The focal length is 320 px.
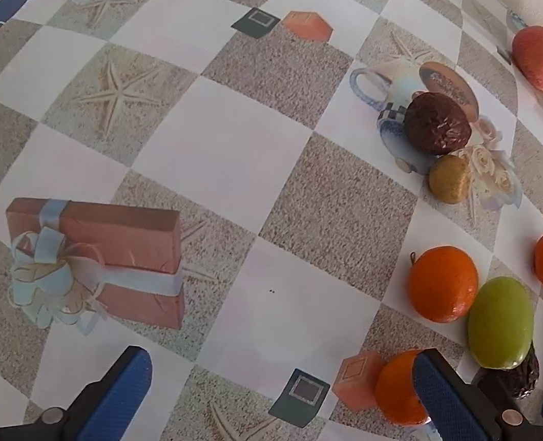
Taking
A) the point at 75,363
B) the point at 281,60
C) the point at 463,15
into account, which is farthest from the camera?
the point at 463,15

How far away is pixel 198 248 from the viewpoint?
5.10 inches

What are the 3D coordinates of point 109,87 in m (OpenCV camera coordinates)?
(-0.083, -0.071, 0.139)

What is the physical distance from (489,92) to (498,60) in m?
0.062

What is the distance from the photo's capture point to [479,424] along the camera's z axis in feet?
0.179

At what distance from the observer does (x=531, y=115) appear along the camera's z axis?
0.637 ft

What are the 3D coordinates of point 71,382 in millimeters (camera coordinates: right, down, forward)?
(-90, 68, 105)

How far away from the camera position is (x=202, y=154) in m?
0.139

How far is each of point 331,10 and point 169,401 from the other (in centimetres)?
23.9

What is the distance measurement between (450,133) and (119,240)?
16.3cm

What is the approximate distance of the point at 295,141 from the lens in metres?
0.149

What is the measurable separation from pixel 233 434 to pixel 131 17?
232mm

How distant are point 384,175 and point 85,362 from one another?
0.168 metres

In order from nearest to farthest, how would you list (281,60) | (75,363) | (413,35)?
(75,363) → (281,60) → (413,35)

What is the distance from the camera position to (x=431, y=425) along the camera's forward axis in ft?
0.421

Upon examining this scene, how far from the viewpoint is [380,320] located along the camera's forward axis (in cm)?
13.7

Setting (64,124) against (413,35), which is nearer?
(64,124)

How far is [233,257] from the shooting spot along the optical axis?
0.132 meters

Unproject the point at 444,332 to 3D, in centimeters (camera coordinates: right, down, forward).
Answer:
(9.3, 5.8, 14.2)

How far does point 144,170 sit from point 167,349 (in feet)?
0.256

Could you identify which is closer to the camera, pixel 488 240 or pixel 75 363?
pixel 75 363

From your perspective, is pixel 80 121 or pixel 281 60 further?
pixel 281 60

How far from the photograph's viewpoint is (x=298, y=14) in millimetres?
167
